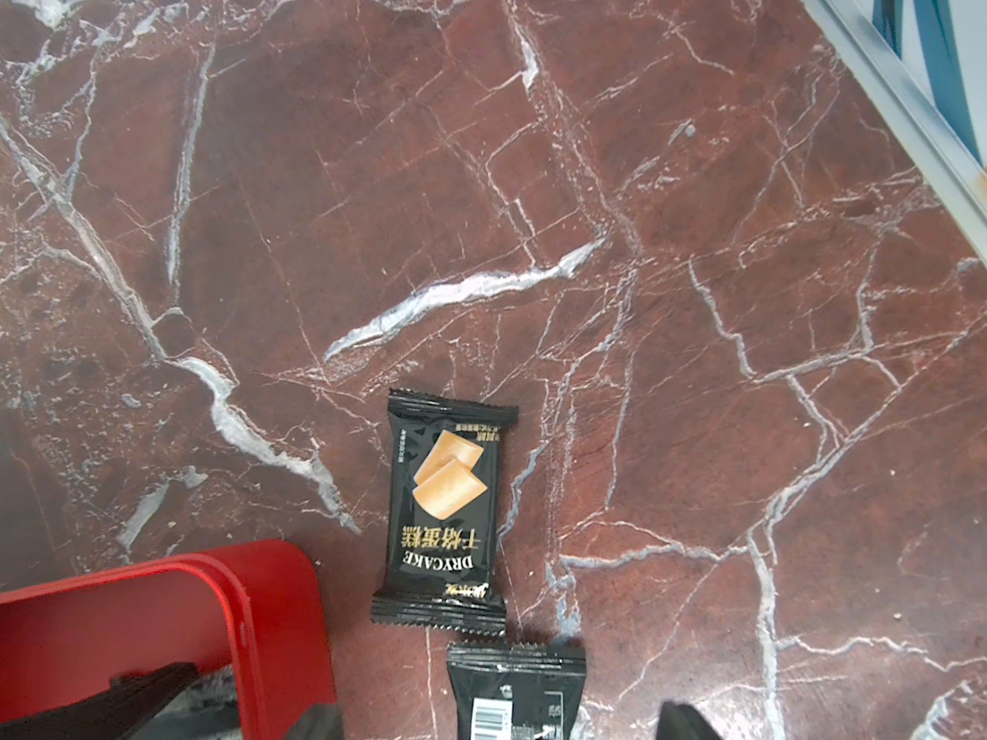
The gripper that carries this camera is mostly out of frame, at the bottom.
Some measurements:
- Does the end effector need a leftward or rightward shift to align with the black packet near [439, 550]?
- Left.
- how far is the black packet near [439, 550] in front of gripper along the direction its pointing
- 4 inches or so.
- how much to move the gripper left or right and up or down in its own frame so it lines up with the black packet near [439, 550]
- It's 1 inch left and 2 inches down.
